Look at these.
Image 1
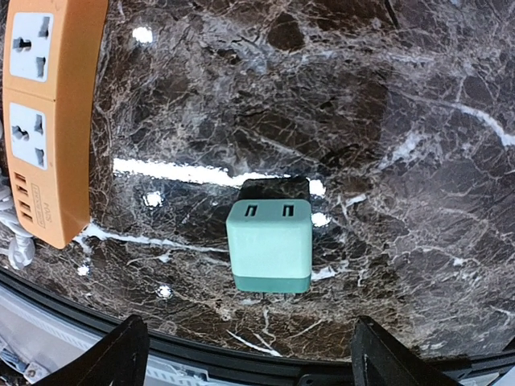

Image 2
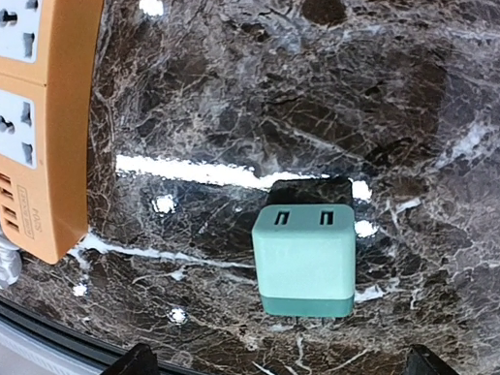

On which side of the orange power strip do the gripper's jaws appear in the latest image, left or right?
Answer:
right
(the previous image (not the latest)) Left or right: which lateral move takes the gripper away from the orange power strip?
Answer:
right
